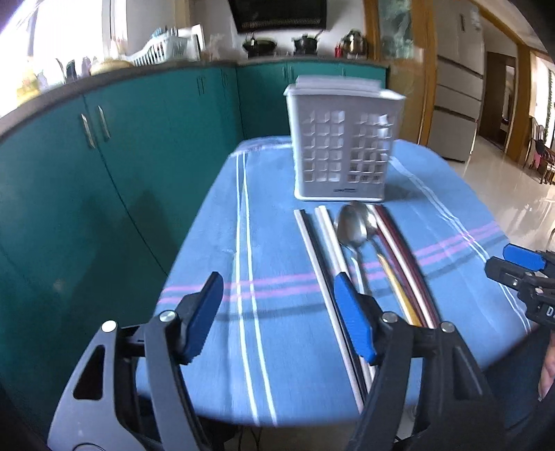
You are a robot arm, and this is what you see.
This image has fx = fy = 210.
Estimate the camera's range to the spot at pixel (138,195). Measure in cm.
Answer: around 57.5 cm
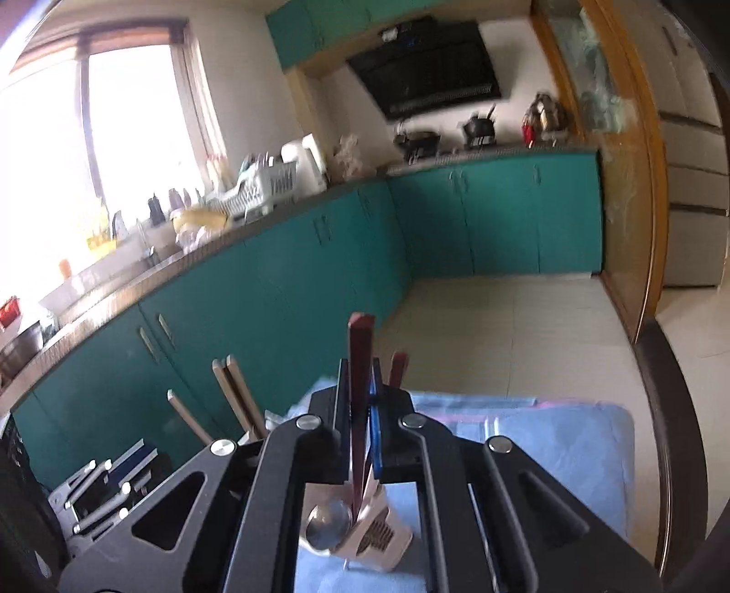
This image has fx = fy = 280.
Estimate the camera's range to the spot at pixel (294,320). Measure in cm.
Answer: around 96.1 cm
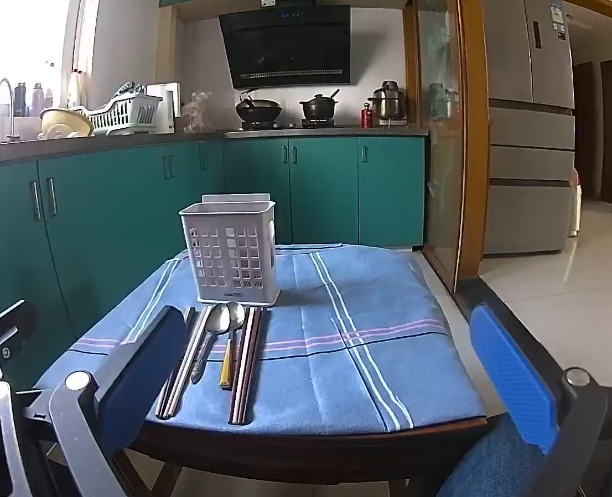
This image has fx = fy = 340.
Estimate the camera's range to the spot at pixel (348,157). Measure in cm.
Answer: around 200.5 cm
